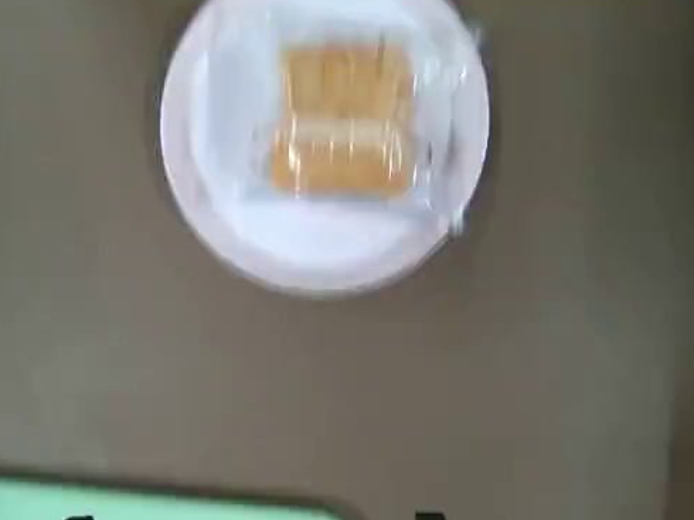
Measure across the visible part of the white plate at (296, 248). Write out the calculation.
True size: about 18.5 cm
Edge pixels: (162, 139), (486, 139)
Size in the image = 486 - 162 = 324 px
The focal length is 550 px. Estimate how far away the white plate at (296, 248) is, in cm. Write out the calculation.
Depth = focal length * true size / size in the image = 550 * 18.5 / 324 = 31.4 cm
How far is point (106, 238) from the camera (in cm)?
34.2
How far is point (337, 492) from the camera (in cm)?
35.4
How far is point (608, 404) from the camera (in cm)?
33.6
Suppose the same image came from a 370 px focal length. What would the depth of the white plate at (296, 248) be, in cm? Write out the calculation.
Depth = focal length * true size / size in the image = 370 * 18.5 / 324 = 21.1 cm
